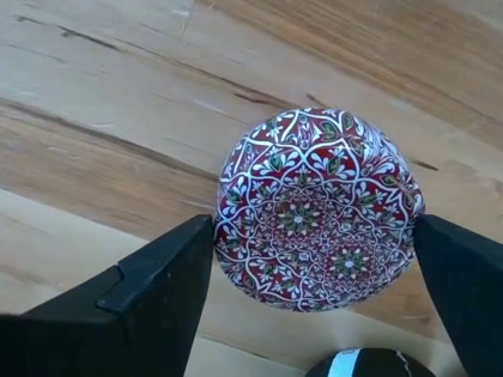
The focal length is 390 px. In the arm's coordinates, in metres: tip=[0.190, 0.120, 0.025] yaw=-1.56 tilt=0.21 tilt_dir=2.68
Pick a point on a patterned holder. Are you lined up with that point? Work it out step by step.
Patterned holder: pixel (315, 211)
Going straight down, the gripper lands at: (323, 229)
Offset right in the image ~ -0.003 m
Offset up in the image ~ 0.008 m
Image right, in the arm's axes = (cos(yaw), sin(yaw)) = (cos(-1.56), sin(-1.56)) = (0.011, -1.000)
Image up, in the arm's axes = (-sin(yaw), cos(yaw)) = (1.000, 0.011)
Move = offset right * image right + offset up * image up = -0.003 * (0.011, -1.000) + 0.008 * (1.000, 0.011) = (0.008, 0.003) m
New position = tip + move = (0.190, 0.120) + (0.008, 0.003) = (0.198, 0.123) m
Length of the move = sqrt(0.008**2 + 0.003**2) = 0.009 m
Lined up (within 0.02 m)? 0.009 < 0.02, so yes
